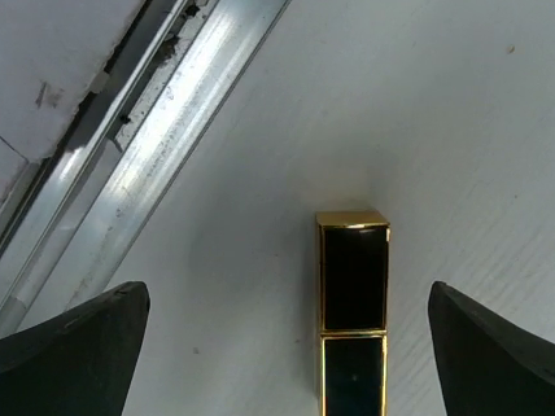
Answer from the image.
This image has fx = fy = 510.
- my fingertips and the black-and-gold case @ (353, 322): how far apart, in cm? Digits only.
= 3.0
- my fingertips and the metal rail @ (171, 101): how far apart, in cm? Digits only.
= 7.7
